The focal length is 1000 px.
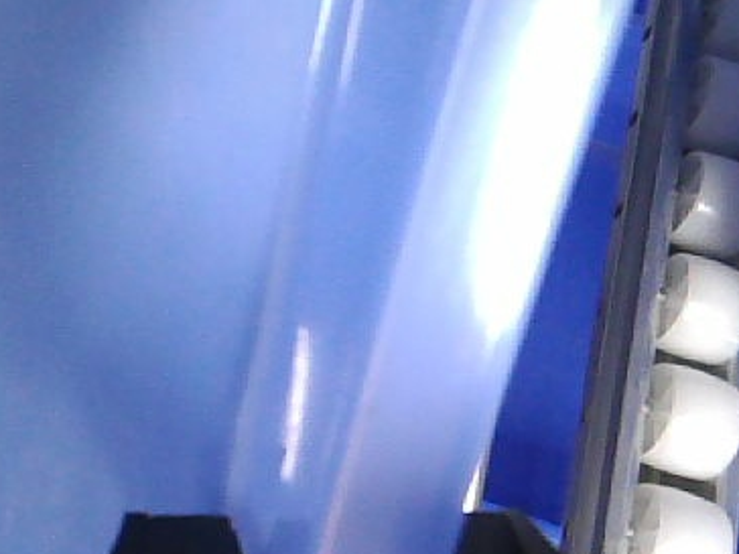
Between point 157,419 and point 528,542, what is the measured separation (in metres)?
0.108

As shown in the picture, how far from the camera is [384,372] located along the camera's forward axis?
3.89 inches

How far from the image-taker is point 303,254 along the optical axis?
19.0cm

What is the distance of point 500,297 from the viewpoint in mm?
102

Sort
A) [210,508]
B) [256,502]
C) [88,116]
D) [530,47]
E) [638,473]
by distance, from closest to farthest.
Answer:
[530,47] → [256,502] → [210,508] → [88,116] → [638,473]

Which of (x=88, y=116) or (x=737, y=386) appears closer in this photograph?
(x=88, y=116)

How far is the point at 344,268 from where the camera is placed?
0.356 ft

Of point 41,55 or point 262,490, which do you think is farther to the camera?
point 41,55

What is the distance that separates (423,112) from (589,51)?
0.065 feet

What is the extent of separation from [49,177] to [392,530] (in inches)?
5.38

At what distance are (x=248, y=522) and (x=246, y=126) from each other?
112 millimetres

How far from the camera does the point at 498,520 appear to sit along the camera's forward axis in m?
0.107

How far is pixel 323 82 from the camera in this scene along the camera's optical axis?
0.209 metres

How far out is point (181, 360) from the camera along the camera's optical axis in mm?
198

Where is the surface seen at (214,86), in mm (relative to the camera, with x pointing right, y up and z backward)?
(-33, 41, -216)

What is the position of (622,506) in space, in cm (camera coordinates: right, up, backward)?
(6.9, -6.3, -27.9)

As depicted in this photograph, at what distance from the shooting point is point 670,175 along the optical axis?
0.310m

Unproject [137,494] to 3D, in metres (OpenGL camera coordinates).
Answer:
(-0.044, -0.041, -0.187)

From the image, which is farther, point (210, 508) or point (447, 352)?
point (210, 508)

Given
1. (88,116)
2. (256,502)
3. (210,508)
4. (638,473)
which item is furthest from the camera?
(638,473)

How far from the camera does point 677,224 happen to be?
30.5 centimetres

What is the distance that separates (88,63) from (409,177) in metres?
0.140

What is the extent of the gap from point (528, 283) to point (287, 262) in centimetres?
10.1
